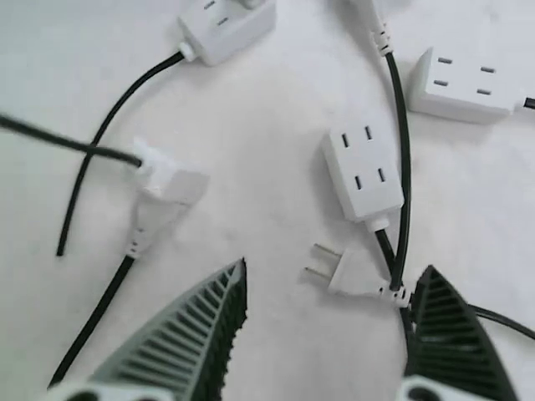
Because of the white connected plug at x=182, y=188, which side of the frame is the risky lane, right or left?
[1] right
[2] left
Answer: 2
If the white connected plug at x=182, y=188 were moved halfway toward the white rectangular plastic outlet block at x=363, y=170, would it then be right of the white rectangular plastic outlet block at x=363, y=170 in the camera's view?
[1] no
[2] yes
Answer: 1
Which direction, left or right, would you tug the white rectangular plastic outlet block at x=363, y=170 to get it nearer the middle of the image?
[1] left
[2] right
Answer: 1
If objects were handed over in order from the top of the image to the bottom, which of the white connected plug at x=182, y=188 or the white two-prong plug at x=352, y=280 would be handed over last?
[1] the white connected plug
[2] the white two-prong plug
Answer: 2
